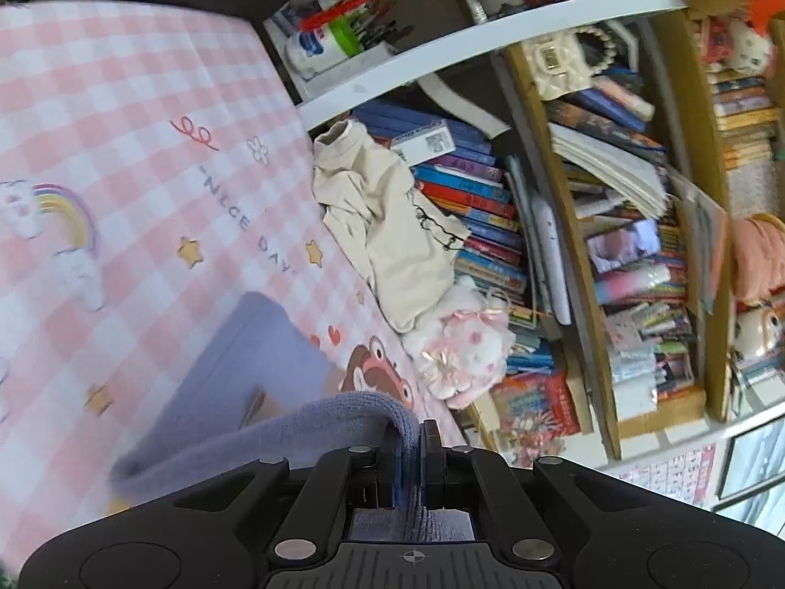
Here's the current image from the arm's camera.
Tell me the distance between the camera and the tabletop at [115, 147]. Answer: That's 21.1 centimetres.
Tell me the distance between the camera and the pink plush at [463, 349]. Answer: That's 64.3 centimetres.
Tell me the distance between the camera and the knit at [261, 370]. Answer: That's 31.0 centimetres.
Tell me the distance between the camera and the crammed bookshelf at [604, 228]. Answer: That's 64.9 centimetres.
